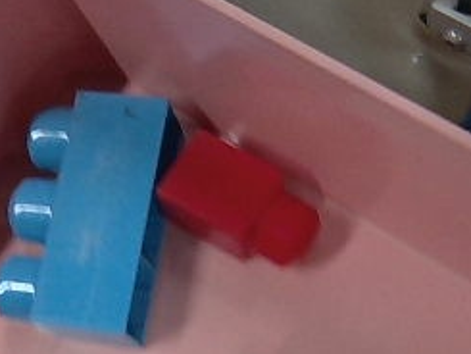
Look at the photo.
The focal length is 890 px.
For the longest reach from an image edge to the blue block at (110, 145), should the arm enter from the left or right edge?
right

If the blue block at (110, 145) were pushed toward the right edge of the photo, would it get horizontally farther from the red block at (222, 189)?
no

